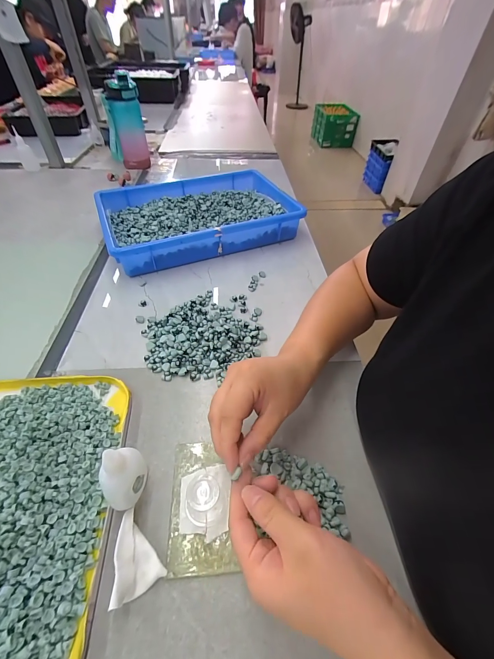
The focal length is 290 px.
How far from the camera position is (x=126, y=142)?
0.82m

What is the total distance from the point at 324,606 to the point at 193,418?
0.20 meters

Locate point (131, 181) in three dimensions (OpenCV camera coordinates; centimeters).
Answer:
(-31.5, -40.4, 78.1)

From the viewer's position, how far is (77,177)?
0.80m

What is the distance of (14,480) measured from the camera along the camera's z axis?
25.0 cm

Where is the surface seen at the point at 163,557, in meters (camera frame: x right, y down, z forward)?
(-0.070, 0.190, 0.238)

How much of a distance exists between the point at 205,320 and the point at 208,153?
79.1 centimetres

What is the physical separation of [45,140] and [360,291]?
980mm

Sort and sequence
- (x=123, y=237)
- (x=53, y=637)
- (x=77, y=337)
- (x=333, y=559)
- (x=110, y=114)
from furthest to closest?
1. (x=110, y=114)
2. (x=123, y=237)
3. (x=77, y=337)
4. (x=53, y=637)
5. (x=333, y=559)

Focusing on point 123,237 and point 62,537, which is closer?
point 62,537

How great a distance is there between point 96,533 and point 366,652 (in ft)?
0.70

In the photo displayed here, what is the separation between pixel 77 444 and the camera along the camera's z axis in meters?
0.29

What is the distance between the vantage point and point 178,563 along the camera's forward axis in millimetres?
235

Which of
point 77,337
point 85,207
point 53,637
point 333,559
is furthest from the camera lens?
point 85,207

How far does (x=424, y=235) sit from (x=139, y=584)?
380 millimetres

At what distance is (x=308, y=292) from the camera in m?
0.49

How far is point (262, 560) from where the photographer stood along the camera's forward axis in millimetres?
185

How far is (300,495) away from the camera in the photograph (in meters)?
0.23

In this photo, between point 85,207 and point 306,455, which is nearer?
point 306,455

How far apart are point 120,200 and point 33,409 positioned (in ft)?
1.52

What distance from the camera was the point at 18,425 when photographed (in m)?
0.29

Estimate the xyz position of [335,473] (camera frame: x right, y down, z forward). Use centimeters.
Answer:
(9.1, 14.7, 29.2)

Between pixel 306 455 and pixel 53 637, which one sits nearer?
pixel 53 637
